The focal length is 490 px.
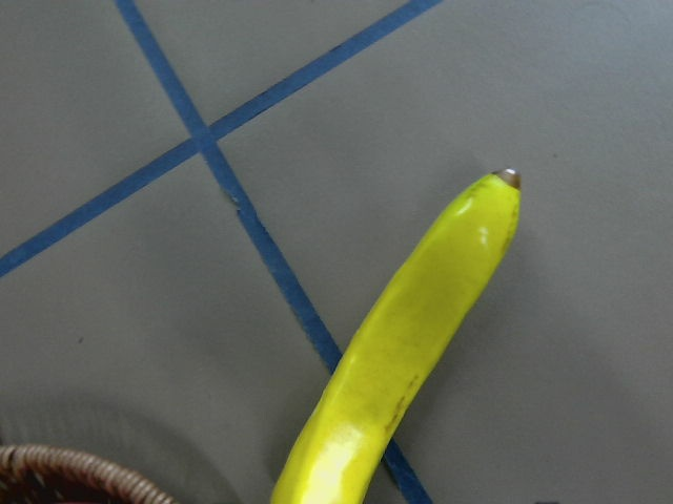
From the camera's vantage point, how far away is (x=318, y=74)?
10.20 inches

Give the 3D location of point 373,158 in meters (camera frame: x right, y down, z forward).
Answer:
(0.018, -0.047, 0.249)

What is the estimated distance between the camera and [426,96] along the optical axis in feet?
0.82

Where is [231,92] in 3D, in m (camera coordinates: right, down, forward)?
(-0.057, -0.085, 0.262)

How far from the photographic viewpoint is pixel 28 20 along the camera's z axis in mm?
282

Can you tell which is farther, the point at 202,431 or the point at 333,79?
the point at 333,79

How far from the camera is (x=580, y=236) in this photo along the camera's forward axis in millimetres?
234

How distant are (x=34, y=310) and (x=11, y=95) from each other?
12.5 centimetres

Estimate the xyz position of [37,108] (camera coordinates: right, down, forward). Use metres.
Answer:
(-0.169, -0.080, 0.272)

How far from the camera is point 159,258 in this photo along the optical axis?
9.94 inches

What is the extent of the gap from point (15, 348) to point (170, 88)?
160mm

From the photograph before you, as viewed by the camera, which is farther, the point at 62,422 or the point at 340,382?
the point at 62,422

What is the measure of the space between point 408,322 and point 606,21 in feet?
0.62

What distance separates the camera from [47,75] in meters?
0.28

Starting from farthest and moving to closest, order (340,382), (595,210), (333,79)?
(333,79) → (595,210) → (340,382)

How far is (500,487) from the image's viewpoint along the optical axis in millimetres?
221

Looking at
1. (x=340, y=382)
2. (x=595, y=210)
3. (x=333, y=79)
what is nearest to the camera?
(x=340, y=382)

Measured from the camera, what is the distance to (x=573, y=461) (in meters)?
0.22

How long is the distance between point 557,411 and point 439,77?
0.17 meters

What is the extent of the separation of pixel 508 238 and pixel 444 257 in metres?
0.03

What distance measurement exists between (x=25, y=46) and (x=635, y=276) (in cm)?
35.0

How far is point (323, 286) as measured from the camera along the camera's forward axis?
24.2 centimetres
